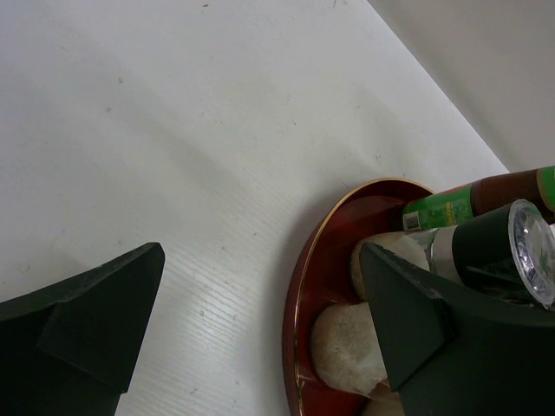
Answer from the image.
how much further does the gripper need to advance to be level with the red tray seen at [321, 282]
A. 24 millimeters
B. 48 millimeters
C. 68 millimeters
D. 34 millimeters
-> B
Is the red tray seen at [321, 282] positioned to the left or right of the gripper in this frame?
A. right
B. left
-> A
